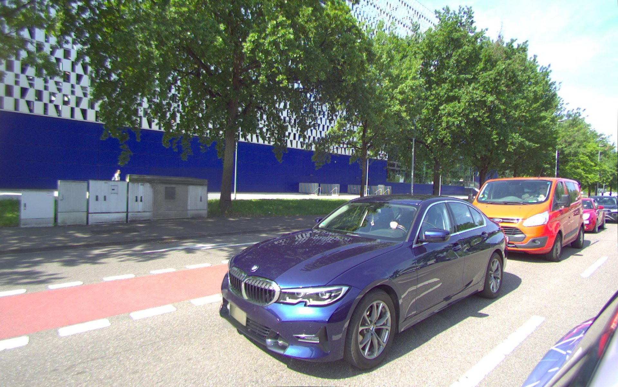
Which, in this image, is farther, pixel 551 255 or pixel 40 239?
pixel 40 239

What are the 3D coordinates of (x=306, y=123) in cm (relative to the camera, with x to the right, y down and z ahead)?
(7, -367, 1840)

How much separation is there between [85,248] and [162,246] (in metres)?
1.77

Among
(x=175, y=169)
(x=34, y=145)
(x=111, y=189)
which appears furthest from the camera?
(x=175, y=169)

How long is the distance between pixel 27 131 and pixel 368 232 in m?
25.0

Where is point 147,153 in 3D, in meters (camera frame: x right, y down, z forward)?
(-12.48, -2.77, 25.40)

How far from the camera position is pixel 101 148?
920 inches

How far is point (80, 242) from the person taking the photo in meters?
8.21

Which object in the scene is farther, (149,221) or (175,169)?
(175,169)

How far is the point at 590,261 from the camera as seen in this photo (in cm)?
709

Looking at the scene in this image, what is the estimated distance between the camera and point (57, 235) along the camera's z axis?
8803 mm

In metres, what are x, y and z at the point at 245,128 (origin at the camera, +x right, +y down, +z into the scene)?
(-2.62, -2.60, 14.18)

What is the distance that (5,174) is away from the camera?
66.0 feet

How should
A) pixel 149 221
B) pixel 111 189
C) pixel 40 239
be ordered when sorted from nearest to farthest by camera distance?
1. pixel 40 239
2. pixel 111 189
3. pixel 149 221

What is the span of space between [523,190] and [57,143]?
2645 cm

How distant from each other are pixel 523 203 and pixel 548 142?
30060 mm

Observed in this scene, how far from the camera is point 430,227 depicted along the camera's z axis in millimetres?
4040

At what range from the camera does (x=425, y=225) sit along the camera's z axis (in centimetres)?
416

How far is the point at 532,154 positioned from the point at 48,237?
4026 cm

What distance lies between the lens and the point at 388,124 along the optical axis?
56.7ft

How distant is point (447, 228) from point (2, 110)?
1043 inches

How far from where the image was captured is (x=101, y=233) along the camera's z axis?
9526mm

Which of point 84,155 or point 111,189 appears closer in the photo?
point 111,189
